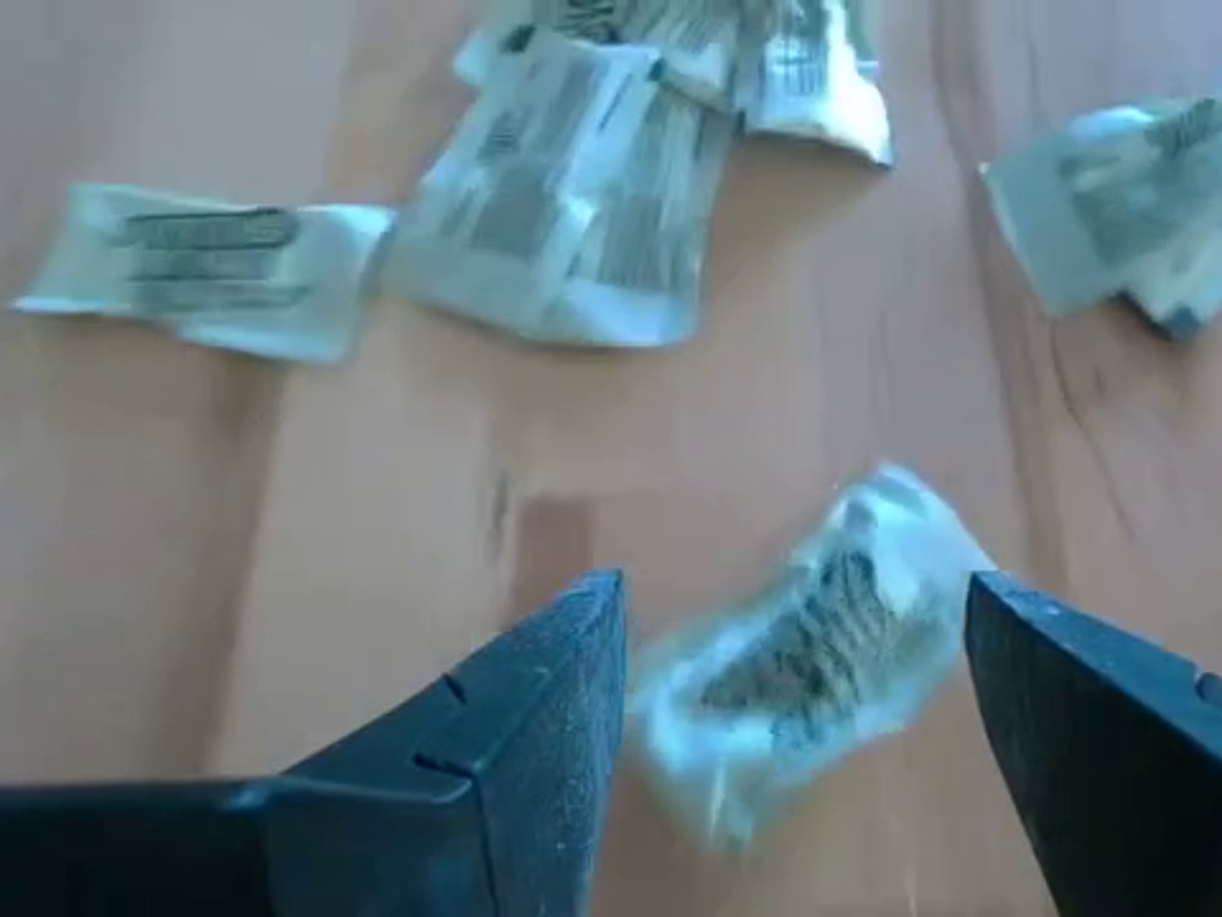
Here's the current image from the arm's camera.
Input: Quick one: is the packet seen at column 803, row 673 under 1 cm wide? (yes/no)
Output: No.
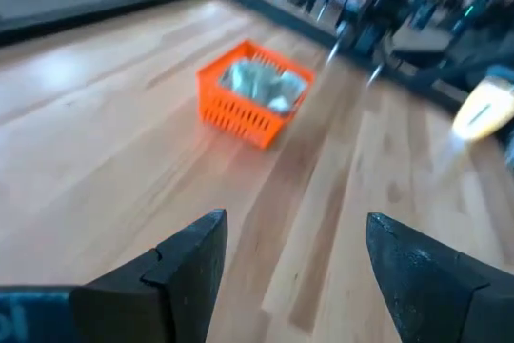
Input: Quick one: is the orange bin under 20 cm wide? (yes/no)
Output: Yes.
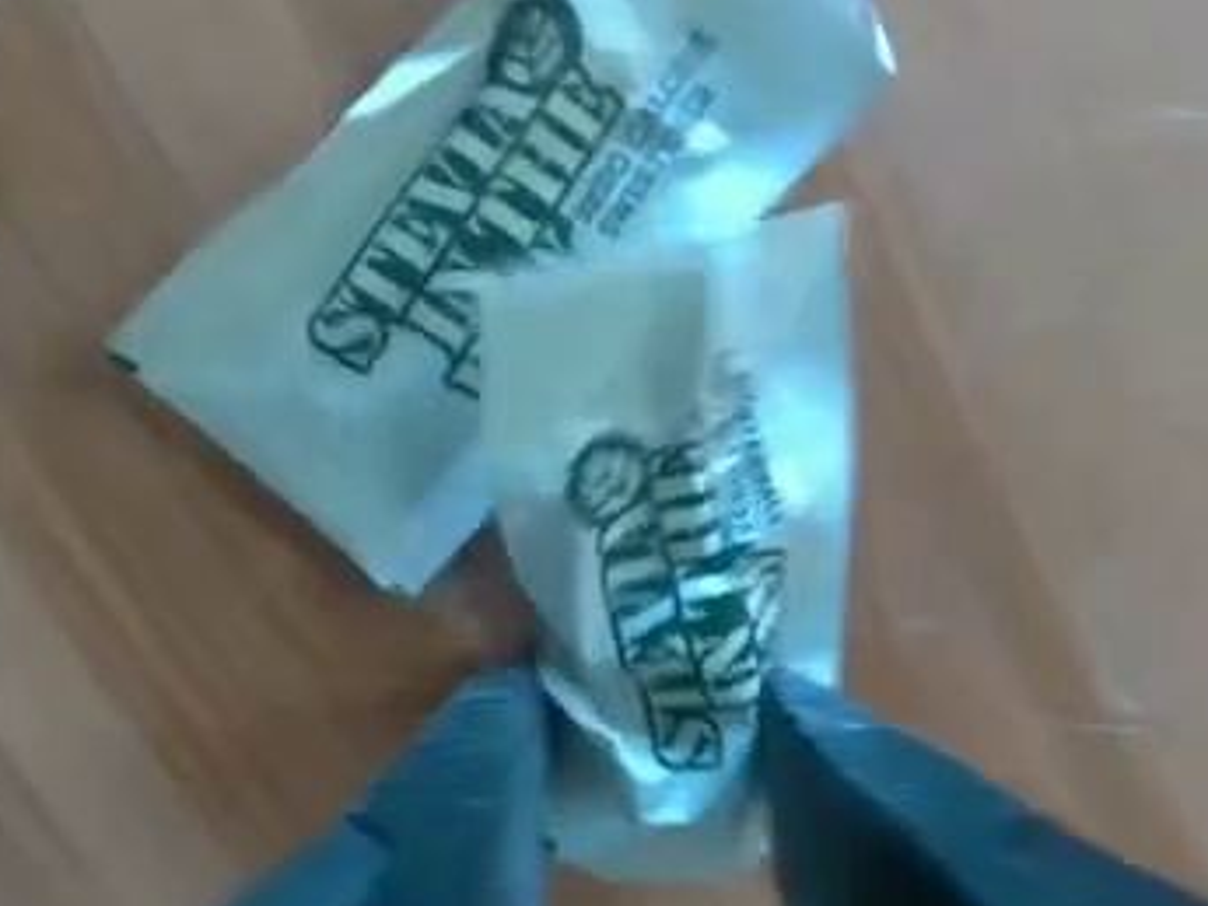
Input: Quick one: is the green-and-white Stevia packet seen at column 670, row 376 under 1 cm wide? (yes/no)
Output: No.
